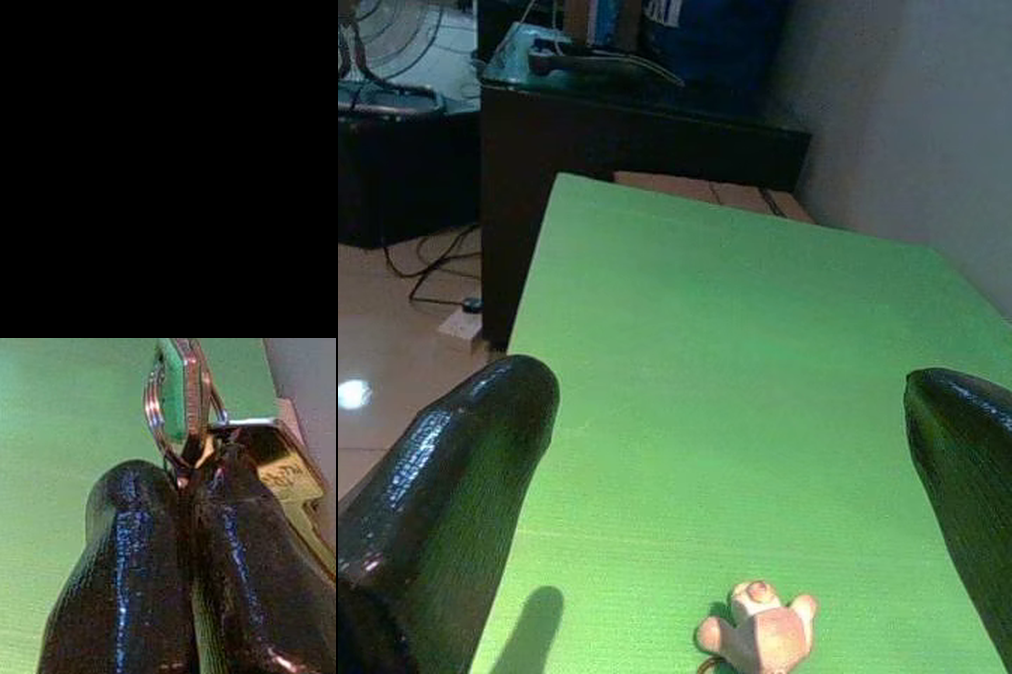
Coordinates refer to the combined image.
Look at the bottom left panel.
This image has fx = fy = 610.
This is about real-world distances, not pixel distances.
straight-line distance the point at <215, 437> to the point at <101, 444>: 31 cm.
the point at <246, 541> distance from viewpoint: 7 cm.
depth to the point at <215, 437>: 10 cm.
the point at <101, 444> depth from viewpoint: 41 cm.
